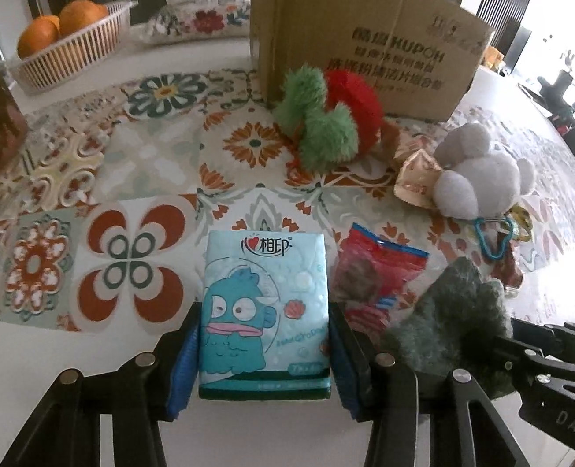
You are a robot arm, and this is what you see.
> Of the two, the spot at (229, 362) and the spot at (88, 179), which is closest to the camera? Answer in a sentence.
The spot at (229, 362) is closer.
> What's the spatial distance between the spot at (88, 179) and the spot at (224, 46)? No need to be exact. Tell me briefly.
Close to 274 mm.
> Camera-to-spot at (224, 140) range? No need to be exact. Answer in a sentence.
It's roughly 217 mm from the lens.
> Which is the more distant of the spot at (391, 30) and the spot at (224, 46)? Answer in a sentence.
The spot at (224, 46) is deeper.
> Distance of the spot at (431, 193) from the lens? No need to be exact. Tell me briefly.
Somewhere near 191 mm.
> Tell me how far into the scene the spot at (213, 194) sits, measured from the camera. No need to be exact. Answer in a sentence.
The depth is 189 mm.
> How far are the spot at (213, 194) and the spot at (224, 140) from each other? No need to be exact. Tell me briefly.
Just about 59 mm.
